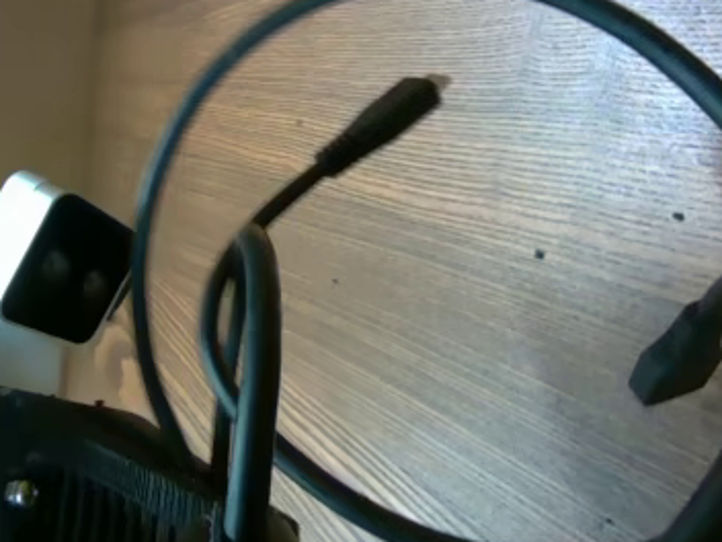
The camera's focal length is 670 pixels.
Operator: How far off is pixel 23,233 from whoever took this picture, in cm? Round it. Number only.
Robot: 18
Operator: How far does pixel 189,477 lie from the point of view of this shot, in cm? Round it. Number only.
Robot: 16
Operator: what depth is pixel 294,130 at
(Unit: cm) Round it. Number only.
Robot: 41
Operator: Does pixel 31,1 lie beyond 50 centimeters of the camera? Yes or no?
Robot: yes
